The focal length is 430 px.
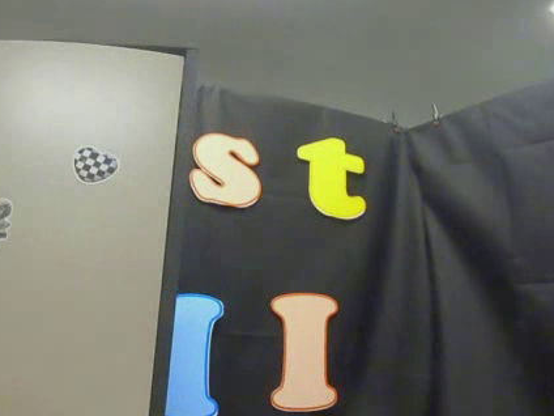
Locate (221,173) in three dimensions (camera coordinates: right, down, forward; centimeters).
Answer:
(-13.5, -10.0, 105.0)

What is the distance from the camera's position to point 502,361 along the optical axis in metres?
0.780

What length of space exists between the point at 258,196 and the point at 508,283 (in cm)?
65.4

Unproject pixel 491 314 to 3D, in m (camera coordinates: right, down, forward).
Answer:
(0.509, 0.230, 0.852)

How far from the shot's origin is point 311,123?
1.244 meters

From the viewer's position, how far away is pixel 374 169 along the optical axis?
3.999 ft

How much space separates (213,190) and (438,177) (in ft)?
1.999

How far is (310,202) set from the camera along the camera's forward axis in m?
1.108

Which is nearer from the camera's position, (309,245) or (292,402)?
(292,402)

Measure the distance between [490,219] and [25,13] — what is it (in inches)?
98.37

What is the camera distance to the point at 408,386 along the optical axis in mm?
889

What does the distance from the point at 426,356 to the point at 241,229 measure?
0.568 metres

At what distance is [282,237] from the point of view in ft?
3.399

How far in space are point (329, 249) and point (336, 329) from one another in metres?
0.225

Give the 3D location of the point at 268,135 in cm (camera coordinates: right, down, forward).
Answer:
(-1.5, -23.1, 117.1)

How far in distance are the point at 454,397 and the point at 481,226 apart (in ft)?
1.478

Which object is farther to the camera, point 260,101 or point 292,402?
point 260,101

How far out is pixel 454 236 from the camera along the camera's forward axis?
1.009 m

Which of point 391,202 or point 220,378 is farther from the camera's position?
point 391,202

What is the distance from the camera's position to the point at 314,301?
984mm

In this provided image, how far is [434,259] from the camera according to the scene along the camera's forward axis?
1.018 meters
